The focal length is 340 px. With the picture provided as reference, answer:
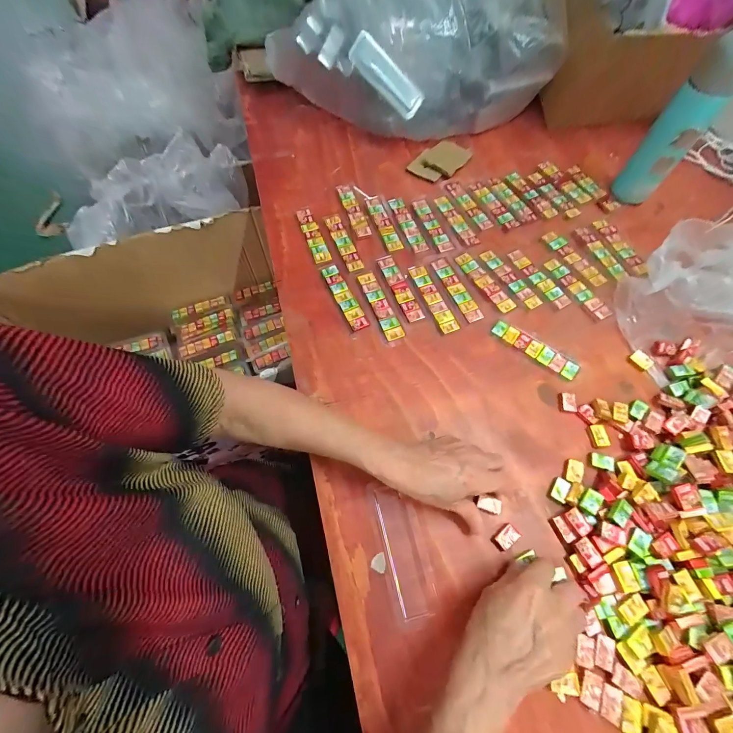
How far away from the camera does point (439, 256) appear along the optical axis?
1.710 feet

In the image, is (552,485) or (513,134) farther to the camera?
(513,134)

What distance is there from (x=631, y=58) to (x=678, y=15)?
0.156 meters

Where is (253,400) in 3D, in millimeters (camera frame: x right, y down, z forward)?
(-112, 33, 333)

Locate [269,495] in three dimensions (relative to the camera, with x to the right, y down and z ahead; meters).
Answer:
(-0.139, 0.184, 0.480)

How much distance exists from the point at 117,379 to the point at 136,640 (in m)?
0.163

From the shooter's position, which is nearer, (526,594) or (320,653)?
(526,594)

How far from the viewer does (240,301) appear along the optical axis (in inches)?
31.75

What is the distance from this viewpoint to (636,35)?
0.538 metres

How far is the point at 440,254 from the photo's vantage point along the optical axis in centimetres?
52.4

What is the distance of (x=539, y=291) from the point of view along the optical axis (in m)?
0.498

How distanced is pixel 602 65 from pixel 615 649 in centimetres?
85.9

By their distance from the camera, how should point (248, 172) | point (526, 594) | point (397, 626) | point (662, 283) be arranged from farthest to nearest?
1. point (248, 172)
2. point (662, 283)
3. point (397, 626)
4. point (526, 594)

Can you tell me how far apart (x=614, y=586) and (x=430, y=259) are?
0.451 meters

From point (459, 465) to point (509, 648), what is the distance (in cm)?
14.1

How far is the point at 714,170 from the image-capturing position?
0.637m

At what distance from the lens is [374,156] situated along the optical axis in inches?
26.20

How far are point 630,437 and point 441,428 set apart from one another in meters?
0.223

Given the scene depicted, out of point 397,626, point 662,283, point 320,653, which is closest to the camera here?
point 397,626

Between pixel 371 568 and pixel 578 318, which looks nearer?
pixel 371 568

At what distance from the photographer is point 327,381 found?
43.6cm

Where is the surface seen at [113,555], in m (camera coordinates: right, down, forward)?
(-0.154, 0.115, 0.205)

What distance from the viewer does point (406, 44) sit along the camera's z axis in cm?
54.3
